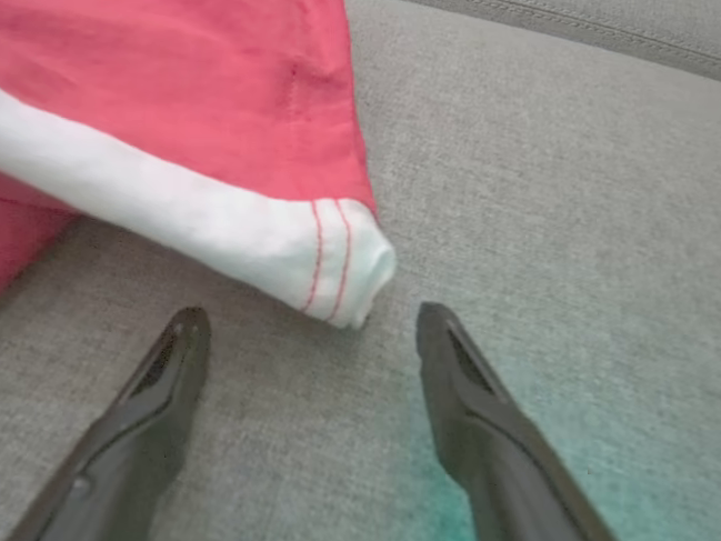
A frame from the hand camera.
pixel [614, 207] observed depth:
16.5 cm
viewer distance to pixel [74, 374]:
9.8 cm
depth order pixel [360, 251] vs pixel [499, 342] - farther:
Pixel [499, 342]
